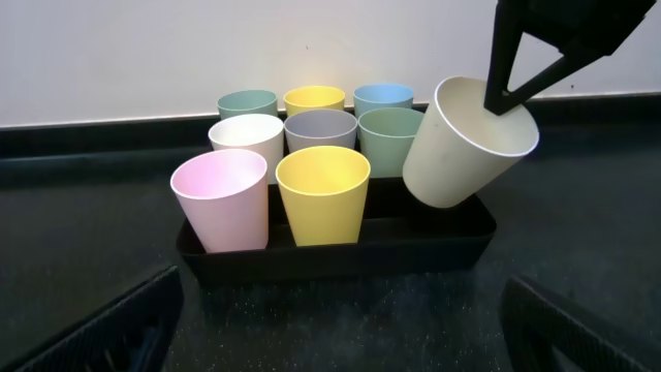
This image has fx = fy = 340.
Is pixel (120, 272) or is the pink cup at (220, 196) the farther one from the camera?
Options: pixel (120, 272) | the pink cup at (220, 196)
pixel (120, 272)
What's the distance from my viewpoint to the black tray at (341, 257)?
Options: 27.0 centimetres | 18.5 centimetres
27.0 centimetres
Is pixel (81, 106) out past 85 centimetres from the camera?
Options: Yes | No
No
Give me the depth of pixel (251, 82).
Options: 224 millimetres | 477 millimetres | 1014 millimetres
477 millimetres
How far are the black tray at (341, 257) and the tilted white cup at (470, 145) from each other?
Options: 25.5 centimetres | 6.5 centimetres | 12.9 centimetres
12.9 centimetres
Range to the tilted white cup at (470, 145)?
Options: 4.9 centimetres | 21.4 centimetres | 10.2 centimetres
21.4 centimetres
